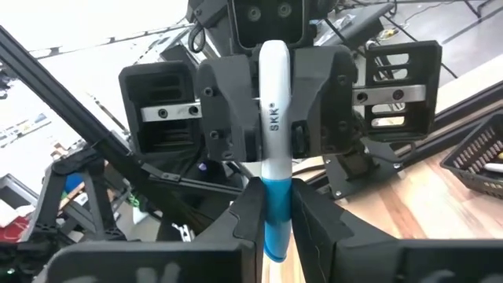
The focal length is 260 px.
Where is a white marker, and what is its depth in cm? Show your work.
Location: (275, 54)
Edges: (274, 40), (278, 261)
Apparent size = √((278 − 274)² + (261 − 40)²) = 221 px
Physical size ≈ 8.7 cm
Distance from the camera = focal length × physical size ÷ apparent size = 260 × 8.7 ÷ 221 = 10.2 cm
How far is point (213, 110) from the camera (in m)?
0.14
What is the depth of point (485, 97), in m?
0.42
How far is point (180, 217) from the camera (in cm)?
52.6
